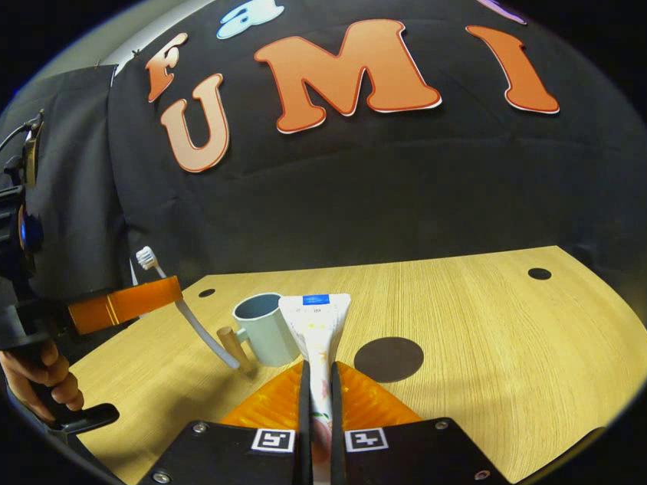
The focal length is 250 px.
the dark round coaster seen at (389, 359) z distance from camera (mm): 263
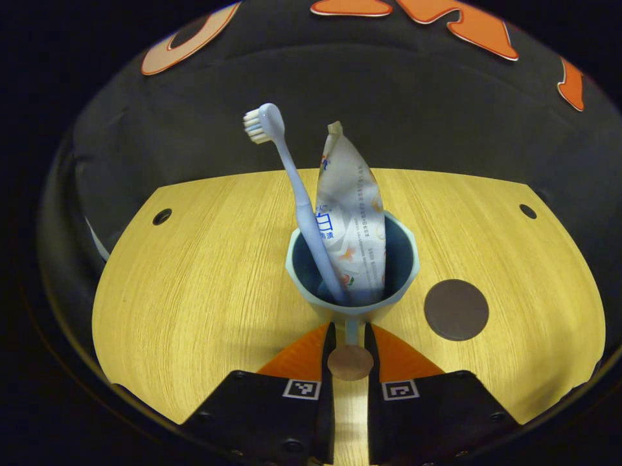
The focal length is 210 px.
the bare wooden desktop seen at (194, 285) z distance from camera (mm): 240
